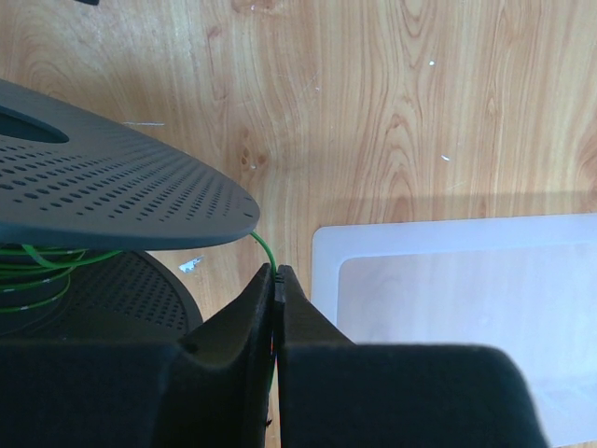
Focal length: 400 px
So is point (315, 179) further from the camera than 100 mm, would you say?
Yes.
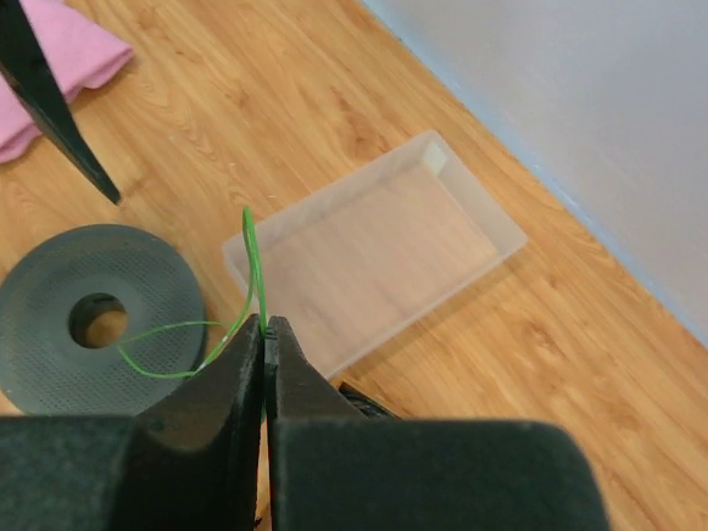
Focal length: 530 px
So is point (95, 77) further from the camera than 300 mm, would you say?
Yes.
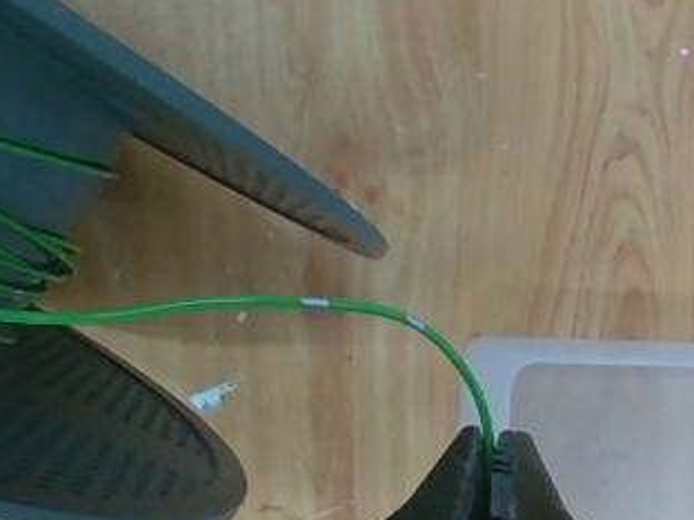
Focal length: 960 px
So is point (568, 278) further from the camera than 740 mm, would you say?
No.
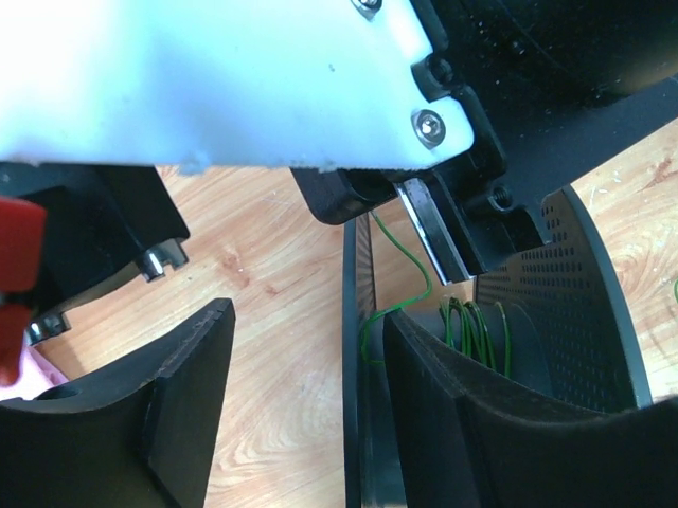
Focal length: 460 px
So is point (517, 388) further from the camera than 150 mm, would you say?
No.
